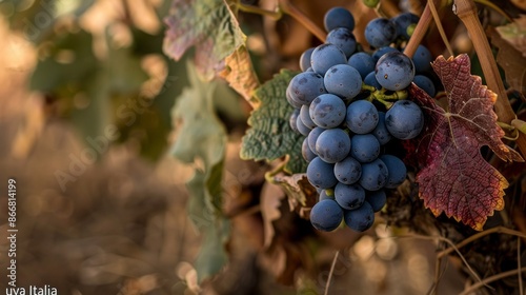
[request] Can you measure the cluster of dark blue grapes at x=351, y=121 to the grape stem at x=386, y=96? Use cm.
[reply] ~2.0 cm
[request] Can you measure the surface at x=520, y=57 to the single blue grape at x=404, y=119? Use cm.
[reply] ~8.2 cm
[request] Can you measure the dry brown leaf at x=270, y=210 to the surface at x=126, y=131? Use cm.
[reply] ~24.4 cm
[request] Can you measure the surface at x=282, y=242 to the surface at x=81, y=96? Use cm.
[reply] ~23.6 cm
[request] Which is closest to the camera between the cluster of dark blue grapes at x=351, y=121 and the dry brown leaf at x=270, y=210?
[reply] the cluster of dark blue grapes
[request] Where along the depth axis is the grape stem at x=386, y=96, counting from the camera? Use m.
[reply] ~0.347 m
